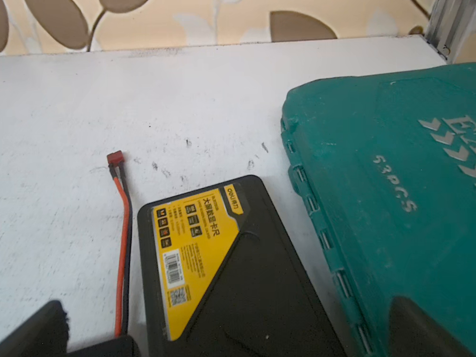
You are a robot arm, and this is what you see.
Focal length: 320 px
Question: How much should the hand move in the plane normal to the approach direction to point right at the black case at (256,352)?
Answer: Right by 1.6 cm, down by 6.1 cm.

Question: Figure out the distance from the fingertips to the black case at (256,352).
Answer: ~6.9 cm.

